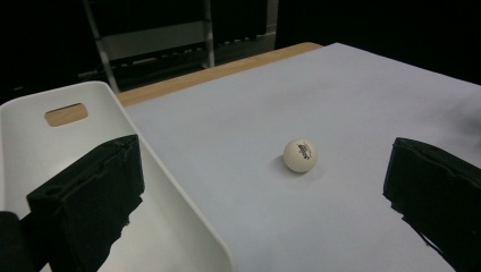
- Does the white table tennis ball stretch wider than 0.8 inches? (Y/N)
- Y.
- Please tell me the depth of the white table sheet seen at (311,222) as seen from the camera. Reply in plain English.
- The depth is 9.6 inches.
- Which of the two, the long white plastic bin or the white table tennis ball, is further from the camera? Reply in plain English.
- The farther one is the white table tennis ball.
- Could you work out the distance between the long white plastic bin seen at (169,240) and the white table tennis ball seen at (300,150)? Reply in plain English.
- Just about 6.4 inches.
